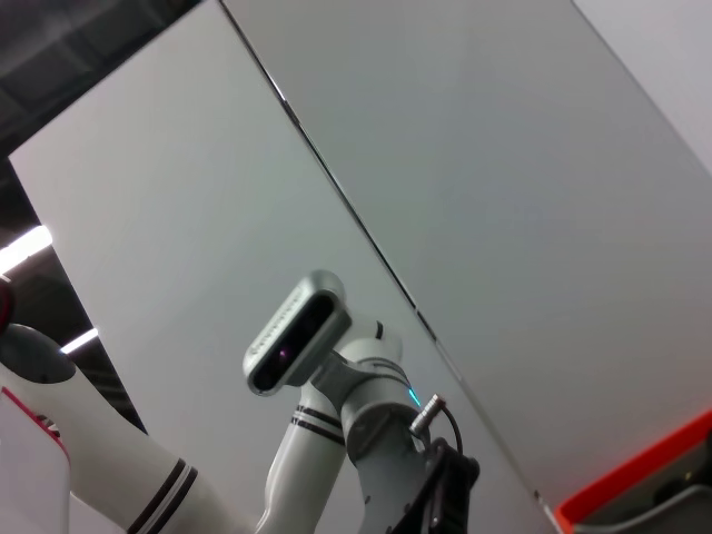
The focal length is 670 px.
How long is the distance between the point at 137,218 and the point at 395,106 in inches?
14.52

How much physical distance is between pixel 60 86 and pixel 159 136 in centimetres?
246.4

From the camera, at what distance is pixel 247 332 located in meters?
0.839

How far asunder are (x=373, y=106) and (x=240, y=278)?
27.8cm

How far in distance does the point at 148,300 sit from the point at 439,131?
0.432 meters

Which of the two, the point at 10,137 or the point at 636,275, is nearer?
the point at 636,275

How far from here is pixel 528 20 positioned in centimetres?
86.8

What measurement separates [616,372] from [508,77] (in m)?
0.385

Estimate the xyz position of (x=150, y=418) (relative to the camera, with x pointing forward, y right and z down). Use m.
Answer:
(0.845, -0.265, 0.187)

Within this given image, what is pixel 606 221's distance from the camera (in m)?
0.817

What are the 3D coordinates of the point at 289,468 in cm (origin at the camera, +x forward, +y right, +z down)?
(54.0, -5.9, 16.0)

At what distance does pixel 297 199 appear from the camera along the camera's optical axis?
0.857 m

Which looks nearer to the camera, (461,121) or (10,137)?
(461,121)

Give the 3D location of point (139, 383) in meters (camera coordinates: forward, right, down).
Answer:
(0.858, -0.284, 0.145)

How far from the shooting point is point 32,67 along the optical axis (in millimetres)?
2873

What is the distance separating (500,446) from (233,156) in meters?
0.491

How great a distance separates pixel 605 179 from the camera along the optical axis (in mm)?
826

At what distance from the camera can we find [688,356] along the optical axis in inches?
30.75

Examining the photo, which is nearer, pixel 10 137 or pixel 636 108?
pixel 636 108

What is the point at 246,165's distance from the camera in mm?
876

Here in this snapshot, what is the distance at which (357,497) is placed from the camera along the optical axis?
0.777 meters
